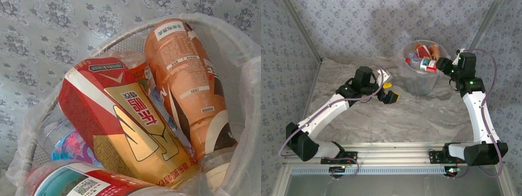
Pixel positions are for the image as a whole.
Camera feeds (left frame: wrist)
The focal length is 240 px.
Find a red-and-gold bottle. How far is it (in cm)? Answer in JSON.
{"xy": [117, 122], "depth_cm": 18.9}
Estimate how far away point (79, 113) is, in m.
0.207
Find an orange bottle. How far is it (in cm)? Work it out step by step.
Position in the image: (184, 82)
Edge pixels: (162, 98), (217, 75)
Size in the image = √((217 − 162)² + (98 − 75)²) = 60 px
True size ≈ 5.2 cm
Distance = focal length × true size / size in the image = 240 × 5.2 / 60 = 20.8 cm
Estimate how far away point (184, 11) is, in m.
0.440
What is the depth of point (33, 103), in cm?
59.9
